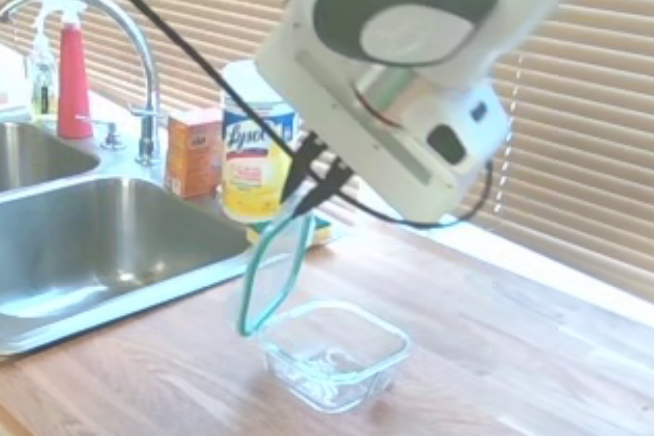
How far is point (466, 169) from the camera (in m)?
0.572
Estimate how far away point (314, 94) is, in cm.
63.5
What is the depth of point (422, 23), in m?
0.459
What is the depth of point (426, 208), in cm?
63.0
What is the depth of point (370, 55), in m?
0.476
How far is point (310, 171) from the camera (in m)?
0.693
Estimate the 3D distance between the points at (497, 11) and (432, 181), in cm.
16.1
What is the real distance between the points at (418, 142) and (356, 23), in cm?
15.3
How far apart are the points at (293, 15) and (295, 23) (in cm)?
0.6
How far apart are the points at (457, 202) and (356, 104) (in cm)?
10.6
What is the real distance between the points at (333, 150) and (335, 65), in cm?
7.6
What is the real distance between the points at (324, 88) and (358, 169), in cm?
6.9
